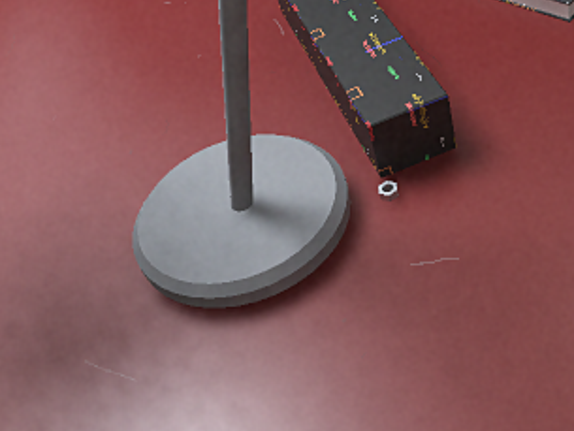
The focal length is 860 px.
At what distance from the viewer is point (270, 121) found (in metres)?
0.53

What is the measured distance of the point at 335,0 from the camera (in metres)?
0.53

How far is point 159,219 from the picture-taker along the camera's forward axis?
46.5 centimetres

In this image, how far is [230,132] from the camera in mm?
413

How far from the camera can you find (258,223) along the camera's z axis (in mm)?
443
